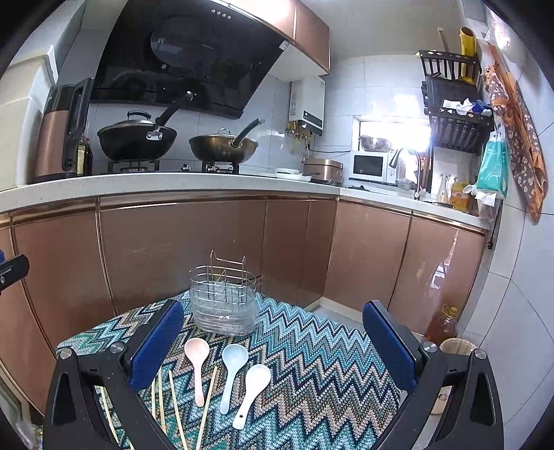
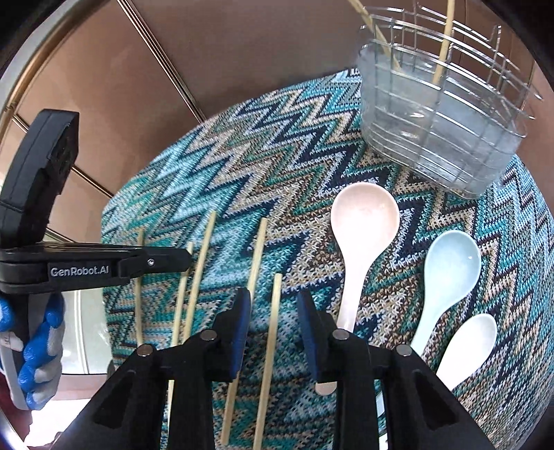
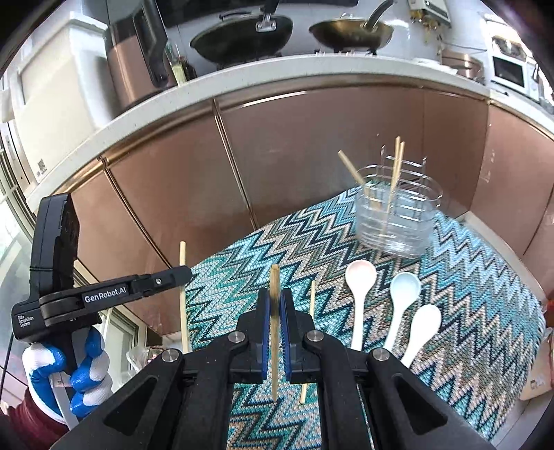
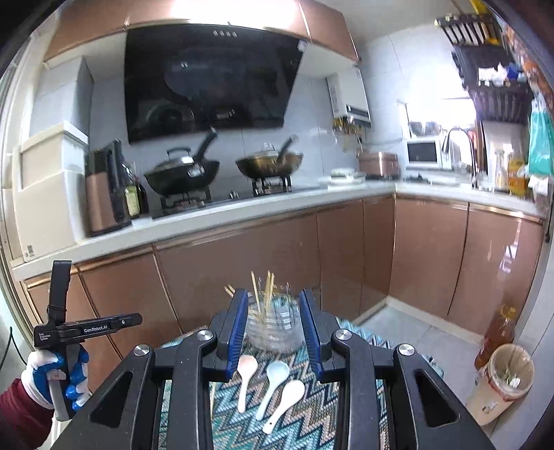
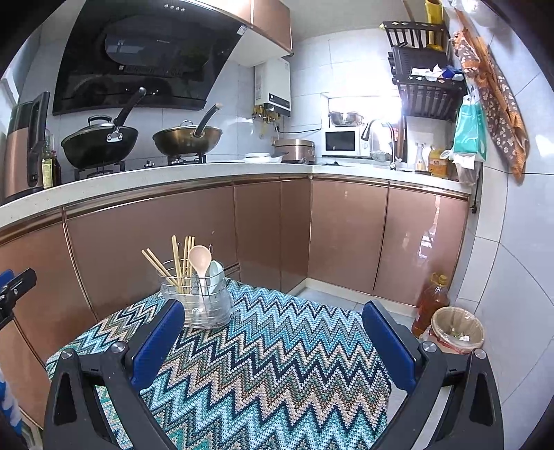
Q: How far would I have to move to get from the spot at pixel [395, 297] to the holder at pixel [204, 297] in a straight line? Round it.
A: 109 cm
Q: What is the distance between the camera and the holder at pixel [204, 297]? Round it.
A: 39 cm
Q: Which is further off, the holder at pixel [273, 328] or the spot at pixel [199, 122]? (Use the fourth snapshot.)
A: the spot at pixel [199, 122]
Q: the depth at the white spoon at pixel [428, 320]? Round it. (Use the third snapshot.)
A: 23 cm
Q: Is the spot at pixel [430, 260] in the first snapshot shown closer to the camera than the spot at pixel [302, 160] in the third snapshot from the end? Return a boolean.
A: false
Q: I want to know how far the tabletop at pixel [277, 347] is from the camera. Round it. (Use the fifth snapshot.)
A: 37 cm
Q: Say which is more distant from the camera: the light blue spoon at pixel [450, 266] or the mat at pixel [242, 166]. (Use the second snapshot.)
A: the mat
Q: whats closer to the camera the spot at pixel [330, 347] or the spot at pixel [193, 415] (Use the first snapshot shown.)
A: the spot at pixel [193, 415]
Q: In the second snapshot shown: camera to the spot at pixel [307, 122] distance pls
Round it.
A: 21 cm
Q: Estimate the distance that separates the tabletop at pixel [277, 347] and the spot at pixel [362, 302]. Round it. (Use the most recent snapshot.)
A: 101 cm
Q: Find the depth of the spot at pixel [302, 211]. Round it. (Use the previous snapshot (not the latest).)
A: 74 cm
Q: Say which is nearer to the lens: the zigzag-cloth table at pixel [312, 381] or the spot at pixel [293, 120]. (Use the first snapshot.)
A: the zigzag-cloth table at pixel [312, 381]
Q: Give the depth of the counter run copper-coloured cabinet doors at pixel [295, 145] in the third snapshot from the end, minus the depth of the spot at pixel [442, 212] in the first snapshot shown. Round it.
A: -39 cm
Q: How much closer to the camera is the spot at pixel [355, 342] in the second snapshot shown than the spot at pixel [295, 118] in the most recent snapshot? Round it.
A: 157 cm
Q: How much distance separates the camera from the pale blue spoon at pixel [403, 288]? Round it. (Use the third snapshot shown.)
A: 28 cm
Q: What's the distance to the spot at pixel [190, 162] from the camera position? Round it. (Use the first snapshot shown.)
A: 106 cm
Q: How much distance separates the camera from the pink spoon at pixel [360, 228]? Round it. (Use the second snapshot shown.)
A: 14 cm
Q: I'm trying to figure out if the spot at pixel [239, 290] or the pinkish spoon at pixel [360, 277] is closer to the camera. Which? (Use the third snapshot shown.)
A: the pinkish spoon at pixel [360, 277]
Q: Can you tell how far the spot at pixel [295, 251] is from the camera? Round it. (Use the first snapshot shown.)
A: 101 cm
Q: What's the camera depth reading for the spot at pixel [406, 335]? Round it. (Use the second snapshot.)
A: 12 cm
